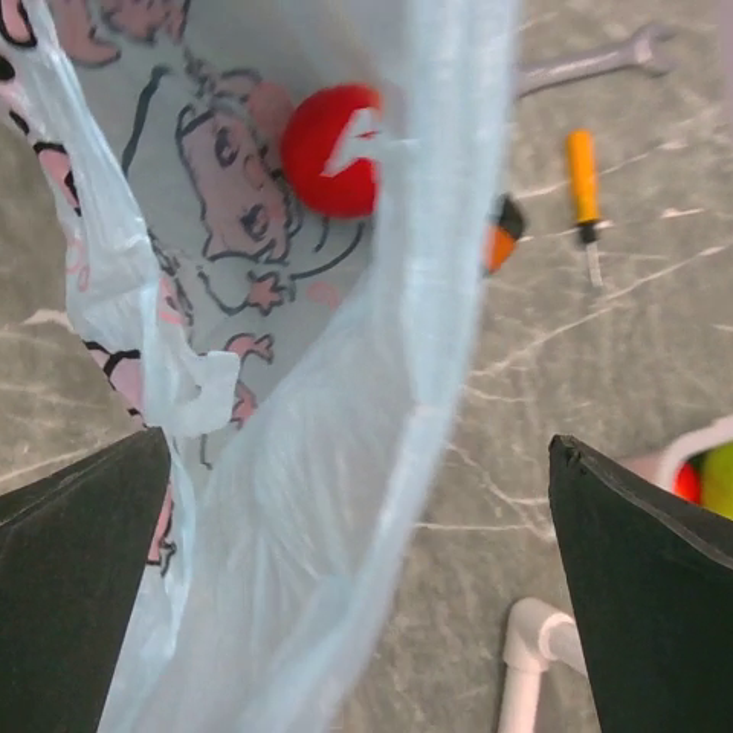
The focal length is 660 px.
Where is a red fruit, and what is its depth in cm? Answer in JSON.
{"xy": [330, 148], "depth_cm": 38.4}
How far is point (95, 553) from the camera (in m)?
0.11
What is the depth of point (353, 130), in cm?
37.5
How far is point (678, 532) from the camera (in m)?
0.09
